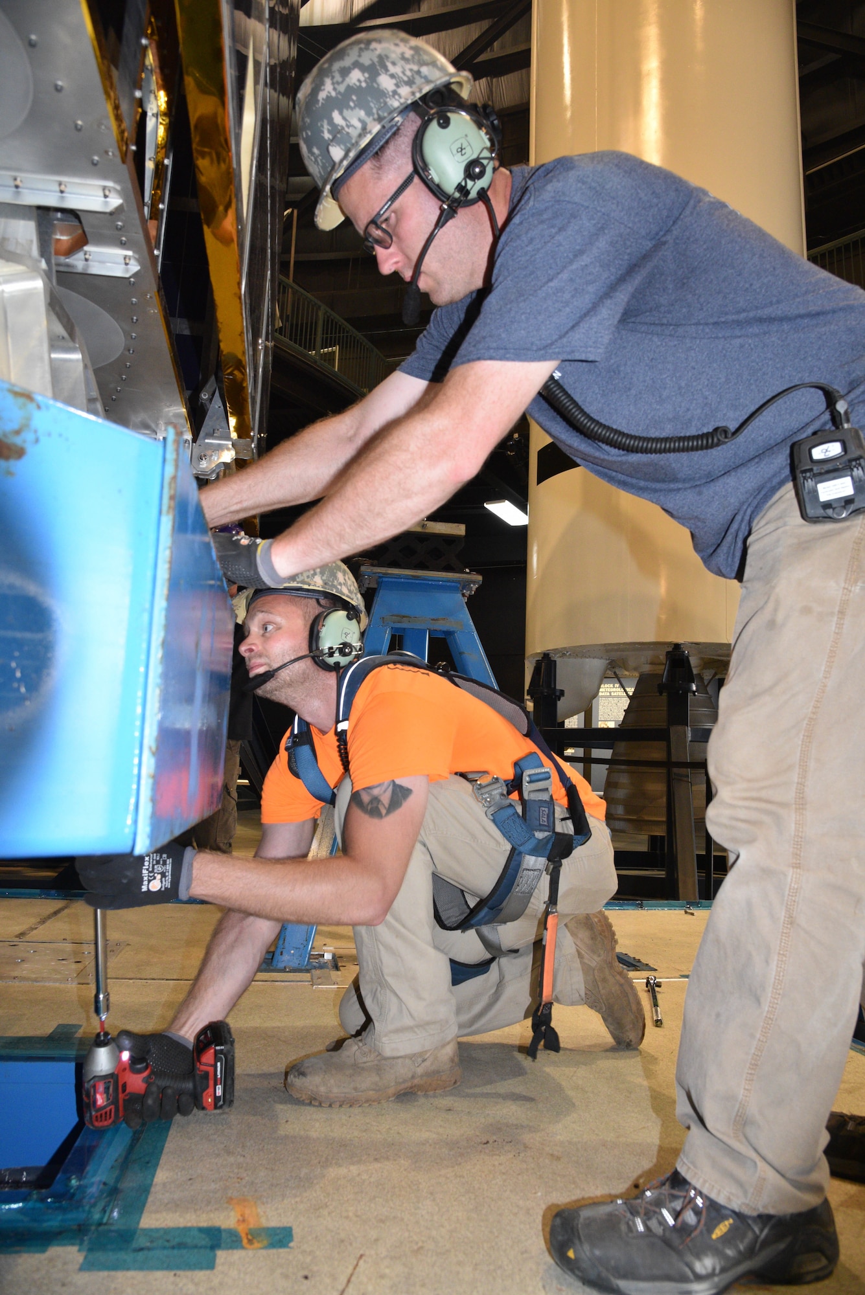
Width of the brown leather work boot at 372,1075 please. Answer in metres. A rough figure will do. Return JSON.

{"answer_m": 0.1}

Length of the straight line joining the red cordless drill at 138,1072 and the coiled black cable at 672,443? Answer in metres. A rough figure will do. Return JSON.

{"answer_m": 1.2}

I'd like the distance from the camera to the red cordless drill at 138,1072. Answer in metres. A rough figure will do. Return JSON.

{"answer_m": 1.6}

how long is the thing, the brown leather work boot at 372,1075
Answer in metres. A rough figure will do. Return JSON.

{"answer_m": 0.3}

What would the headset microphone at 452,169 measure tip to tip? Answer in metres. A rough figure will do. Return JSON.

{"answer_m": 0.3}

